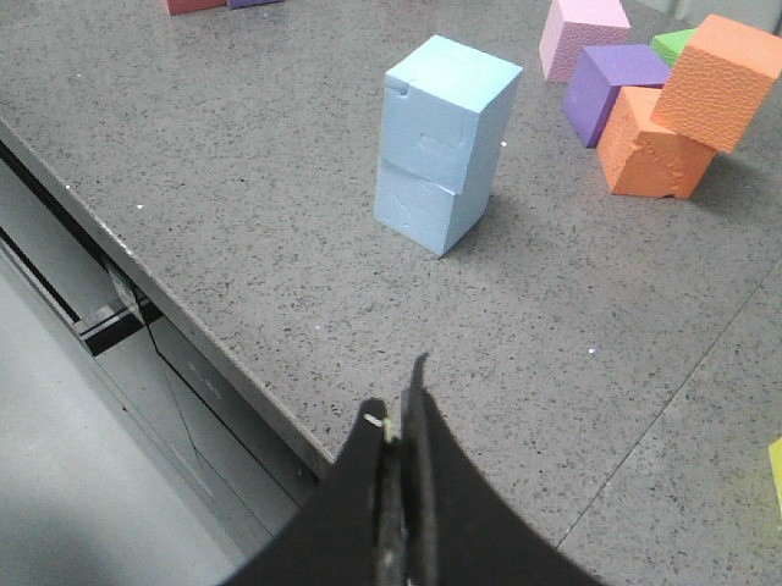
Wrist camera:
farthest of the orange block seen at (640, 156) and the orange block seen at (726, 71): the orange block seen at (640, 156)
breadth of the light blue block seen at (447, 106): 0.080m
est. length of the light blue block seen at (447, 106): 0.127m
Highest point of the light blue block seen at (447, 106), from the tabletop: 0.118m
